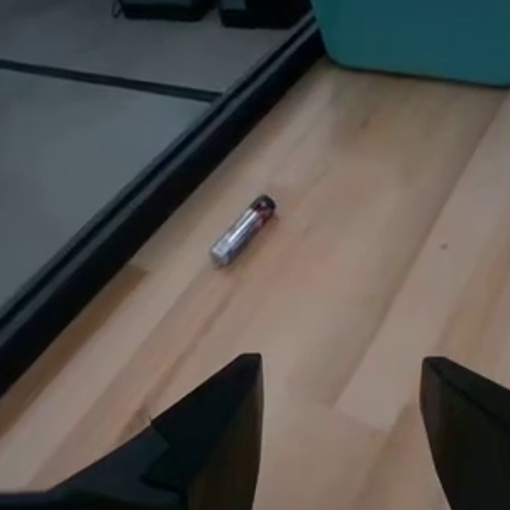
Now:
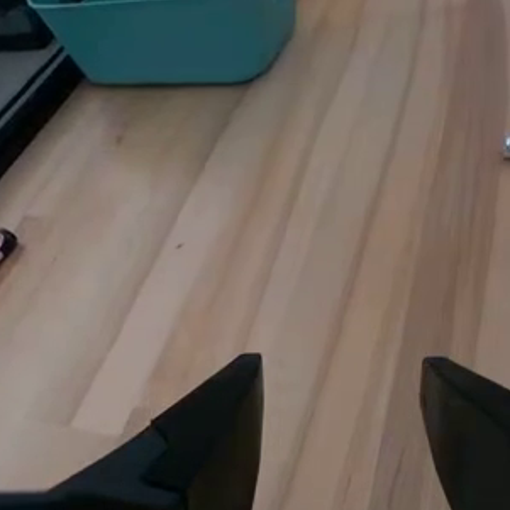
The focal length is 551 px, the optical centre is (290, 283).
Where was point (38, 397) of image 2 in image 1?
[295, 371]
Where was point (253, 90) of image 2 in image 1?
out of view
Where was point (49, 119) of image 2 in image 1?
[289, 92]
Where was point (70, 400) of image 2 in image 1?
[331, 382]
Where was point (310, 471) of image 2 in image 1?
out of view
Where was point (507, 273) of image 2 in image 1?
out of view
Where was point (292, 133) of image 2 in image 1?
out of view
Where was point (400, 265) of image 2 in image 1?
out of view
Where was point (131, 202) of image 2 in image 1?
[384, 190]
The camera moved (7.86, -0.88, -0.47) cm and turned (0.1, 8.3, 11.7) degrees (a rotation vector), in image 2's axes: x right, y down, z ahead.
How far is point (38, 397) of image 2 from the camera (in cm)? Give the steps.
In image 1: (295, 371)
Lens distortion: small
With the camera's turn undone = (295, 371) rotated by (-0.1, -8.3, -11.7) degrees = (233, 378)
Disparity in x = 233 − 38 = 195 px
Pixels from centre = 233 − 290 = -57 px
Depth = (focal length × move right − pixels from centre × move ahead) / disparity = (551 × 7.86 − (-57) × (-0.47)) / 195 = (4330.86 − 26.79) / 195 = 4304.07 / 195 = 22.1 cm
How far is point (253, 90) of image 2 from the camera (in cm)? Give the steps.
In image 1: out of view, so can't triangulate
Estimated depth ≈ 32.2 cm
